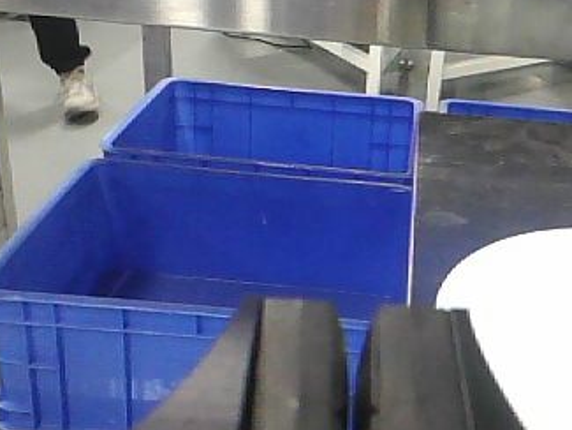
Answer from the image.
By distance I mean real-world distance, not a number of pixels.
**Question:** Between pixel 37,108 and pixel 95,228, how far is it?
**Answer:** 1661 millimeters.

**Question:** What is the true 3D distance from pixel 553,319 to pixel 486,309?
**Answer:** 28 millimeters.

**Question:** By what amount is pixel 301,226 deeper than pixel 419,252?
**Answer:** 695 millimeters.

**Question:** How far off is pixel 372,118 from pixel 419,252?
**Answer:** 818 millimeters.

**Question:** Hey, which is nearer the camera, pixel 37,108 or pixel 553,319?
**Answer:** Pixel 553,319.

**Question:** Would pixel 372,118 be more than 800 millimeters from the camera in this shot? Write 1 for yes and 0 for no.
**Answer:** 1

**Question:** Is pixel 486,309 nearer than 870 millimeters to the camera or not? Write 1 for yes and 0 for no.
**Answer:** 1

